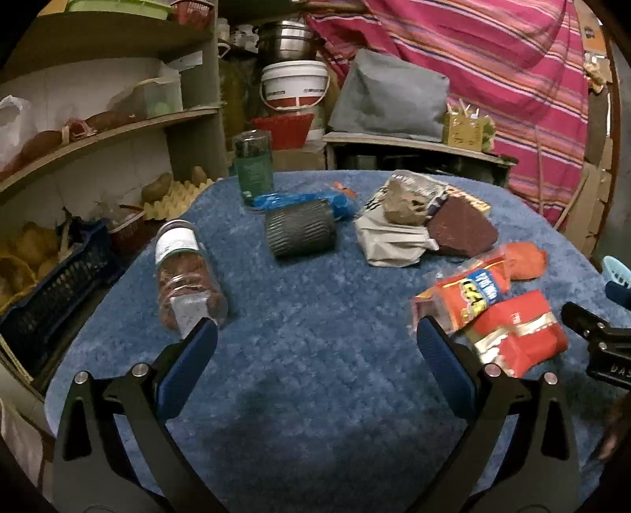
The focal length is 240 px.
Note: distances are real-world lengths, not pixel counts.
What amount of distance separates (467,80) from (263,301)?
1.359 meters

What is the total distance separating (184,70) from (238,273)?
0.825m

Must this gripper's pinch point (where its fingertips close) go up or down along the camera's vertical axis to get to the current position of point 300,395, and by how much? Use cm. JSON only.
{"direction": "down", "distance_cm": 5.8}

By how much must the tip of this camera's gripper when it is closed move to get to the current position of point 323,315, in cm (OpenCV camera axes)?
(0.7, 1.8, 6.6)

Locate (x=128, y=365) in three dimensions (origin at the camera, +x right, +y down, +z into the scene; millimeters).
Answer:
(-153, 94, 140)

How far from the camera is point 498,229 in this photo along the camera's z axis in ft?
1.016

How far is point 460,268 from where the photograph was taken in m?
0.239

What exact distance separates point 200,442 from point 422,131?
3.346 feet

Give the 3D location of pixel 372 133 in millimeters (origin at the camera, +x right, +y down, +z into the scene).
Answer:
(234, -486, 903)

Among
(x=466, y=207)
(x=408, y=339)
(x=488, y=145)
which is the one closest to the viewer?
(x=408, y=339)

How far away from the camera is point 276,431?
0.377 ft

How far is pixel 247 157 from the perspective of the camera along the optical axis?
1.043 feet

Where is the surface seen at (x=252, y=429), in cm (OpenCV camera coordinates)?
(-3.8, 10.8, 11.5)

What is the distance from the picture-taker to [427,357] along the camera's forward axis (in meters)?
0.095

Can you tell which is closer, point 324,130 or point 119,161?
point 119,161

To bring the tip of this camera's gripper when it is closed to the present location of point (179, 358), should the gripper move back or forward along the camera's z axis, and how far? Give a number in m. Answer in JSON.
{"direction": "back", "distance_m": 0.058}

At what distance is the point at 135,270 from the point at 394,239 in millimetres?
319

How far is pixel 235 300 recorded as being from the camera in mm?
214

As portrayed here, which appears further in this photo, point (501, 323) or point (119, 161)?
point (119, 161)

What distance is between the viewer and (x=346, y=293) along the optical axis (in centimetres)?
21.9

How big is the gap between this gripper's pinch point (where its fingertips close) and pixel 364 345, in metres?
0.063

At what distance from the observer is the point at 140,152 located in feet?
2.070

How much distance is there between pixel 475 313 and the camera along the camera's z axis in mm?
151

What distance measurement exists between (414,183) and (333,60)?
1083 mm

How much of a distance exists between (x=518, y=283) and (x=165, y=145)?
1074mm

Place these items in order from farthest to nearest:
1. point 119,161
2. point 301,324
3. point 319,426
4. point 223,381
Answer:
point 119,161
point 301,324
point 223,381
point 319,426

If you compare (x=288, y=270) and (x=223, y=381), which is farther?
(x=288, y=270)
